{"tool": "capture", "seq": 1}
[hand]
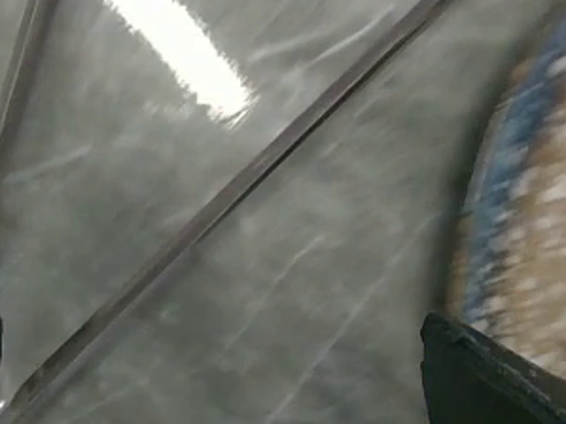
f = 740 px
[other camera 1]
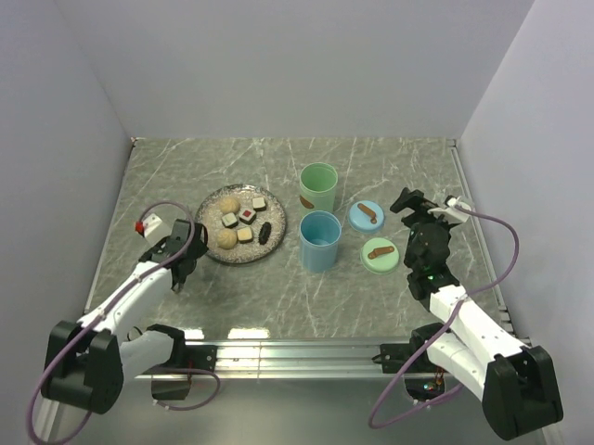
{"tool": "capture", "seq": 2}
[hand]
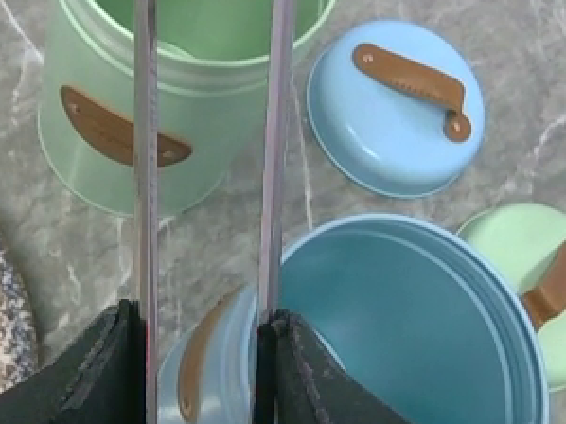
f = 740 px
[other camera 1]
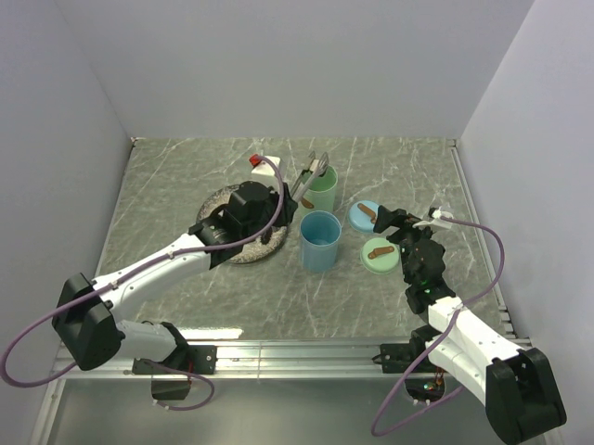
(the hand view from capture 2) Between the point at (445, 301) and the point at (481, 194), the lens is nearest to the point at (445, 301).
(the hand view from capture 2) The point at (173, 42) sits 35.1 cm from the camera.
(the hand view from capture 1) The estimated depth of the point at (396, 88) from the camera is 20.5 cm.
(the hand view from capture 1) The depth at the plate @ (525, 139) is 19.3 cm.
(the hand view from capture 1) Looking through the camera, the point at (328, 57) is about 20.1 cm away.
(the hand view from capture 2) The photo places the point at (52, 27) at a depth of 28.3 cm.
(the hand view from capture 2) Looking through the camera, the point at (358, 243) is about 26.4 cm away.
